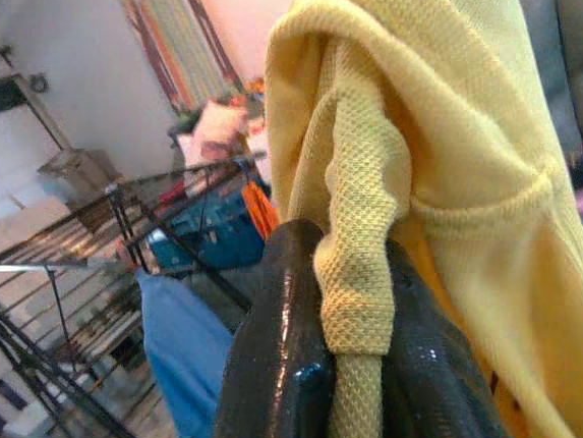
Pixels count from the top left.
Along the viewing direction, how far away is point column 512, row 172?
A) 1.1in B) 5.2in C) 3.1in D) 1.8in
C
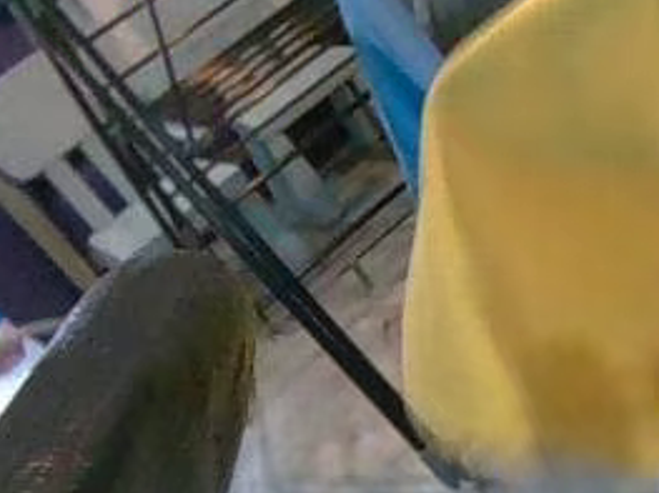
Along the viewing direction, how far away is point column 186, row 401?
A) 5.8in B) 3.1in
B
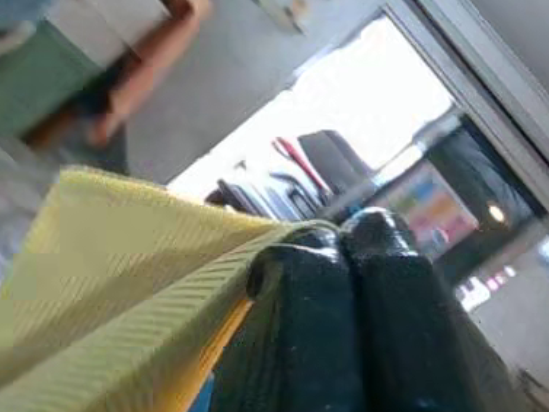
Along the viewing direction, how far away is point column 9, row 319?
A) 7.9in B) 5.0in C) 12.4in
B
